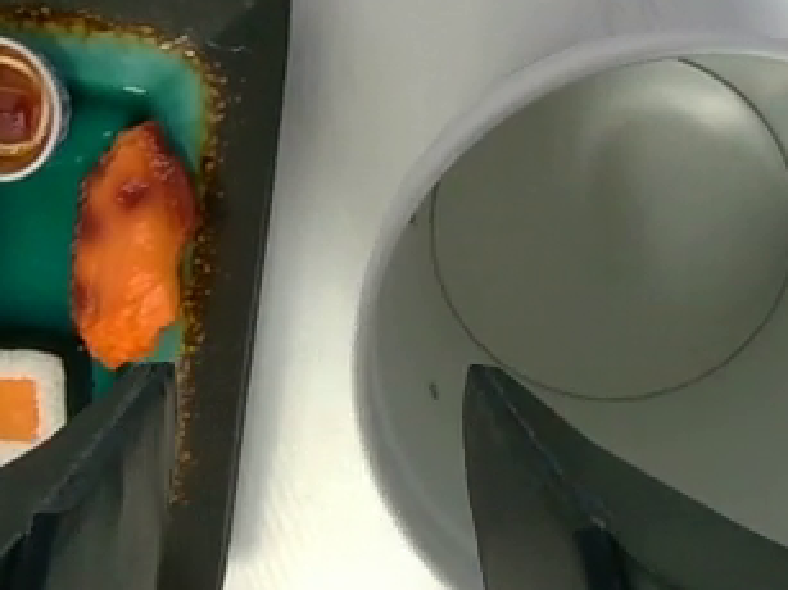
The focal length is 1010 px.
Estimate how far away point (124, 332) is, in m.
0.305
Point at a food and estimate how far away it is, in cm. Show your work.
Position in the image: (139, 206)
Opposite edges: (112, 366), (153, 123)
Apparent span = sqrt((153 - 112)^2 + (366 - 123)^2) = 246 px
Real span ≈ 7.6 cm
Distance = focal length * real span / apparent span = 1010 * 7.6 / 246 = 31.2 cm
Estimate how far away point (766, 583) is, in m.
0.070
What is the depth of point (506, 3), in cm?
29.2
